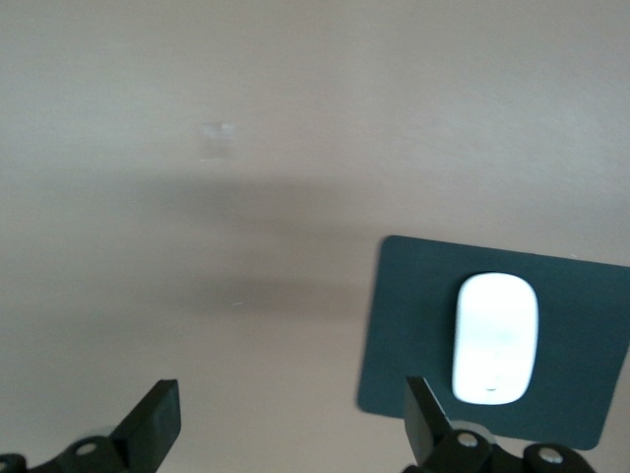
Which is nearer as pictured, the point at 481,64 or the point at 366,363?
the point at 481,64

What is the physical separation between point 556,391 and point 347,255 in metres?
0.211

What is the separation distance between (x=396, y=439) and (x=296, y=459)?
9.6 cm

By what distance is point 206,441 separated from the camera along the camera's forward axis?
36.7 centimetres

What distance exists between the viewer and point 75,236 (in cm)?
33.8

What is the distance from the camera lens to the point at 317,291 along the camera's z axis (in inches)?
12.72

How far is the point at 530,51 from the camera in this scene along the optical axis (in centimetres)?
27.0

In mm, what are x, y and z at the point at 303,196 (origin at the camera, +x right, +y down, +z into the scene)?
(-12, -36, 308)

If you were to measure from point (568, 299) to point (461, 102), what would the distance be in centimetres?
17.7

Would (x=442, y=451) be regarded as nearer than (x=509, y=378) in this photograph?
Yes

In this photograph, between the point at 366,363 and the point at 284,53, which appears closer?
the point at 284,53

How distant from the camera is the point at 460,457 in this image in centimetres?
9.6

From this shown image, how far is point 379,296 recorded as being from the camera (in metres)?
0.318

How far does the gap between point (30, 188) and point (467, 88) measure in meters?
0.374

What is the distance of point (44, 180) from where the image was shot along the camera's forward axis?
33.1 cm

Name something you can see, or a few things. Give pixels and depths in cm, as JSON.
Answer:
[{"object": "mouse", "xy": [495, 338], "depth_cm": 29.2}]

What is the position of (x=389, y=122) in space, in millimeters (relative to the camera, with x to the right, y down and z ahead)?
(54, -90, 290)

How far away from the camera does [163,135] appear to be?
1.020 ft
